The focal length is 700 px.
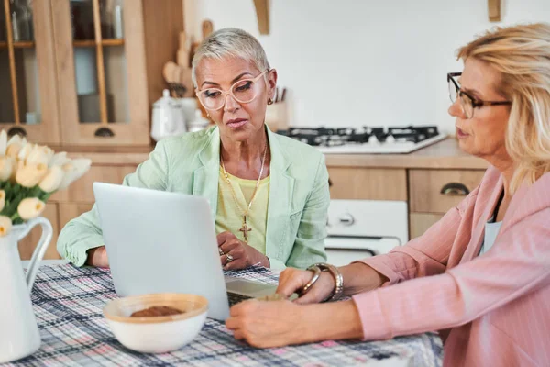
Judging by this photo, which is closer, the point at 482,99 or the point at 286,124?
the point at 482,99

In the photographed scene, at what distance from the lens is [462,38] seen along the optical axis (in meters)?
3.06

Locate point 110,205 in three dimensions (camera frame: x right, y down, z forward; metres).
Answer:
(-0.29, 0.04, 1.23)

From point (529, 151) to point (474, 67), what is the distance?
18cm

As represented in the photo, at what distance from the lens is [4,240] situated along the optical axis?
1041 mm

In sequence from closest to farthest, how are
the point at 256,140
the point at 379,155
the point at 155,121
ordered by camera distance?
the point at 256,140, the point at 379,155, the point at 155,121

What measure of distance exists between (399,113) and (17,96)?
1876 millimetres

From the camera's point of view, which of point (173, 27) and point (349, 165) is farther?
point (173, 27)

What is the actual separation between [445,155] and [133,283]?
1.58 metres

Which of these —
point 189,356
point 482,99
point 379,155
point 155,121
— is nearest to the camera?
point 189,356

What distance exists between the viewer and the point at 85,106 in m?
3.37

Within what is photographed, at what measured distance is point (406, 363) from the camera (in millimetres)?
1021

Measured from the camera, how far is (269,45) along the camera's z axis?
339 cm

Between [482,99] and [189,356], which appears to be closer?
[189,356]

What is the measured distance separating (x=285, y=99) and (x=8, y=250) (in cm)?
242

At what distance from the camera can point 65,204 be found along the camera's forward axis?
3193 mm

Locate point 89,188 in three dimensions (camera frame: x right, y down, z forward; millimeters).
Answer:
(-834, 23, 3139)

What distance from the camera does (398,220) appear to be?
8.76ft

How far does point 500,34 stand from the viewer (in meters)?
1.22

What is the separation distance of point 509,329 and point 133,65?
8.01 ft

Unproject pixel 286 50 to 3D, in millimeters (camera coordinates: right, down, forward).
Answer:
(55, -642, 3363)

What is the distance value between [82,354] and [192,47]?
2.60 meters

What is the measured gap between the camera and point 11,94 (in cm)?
351
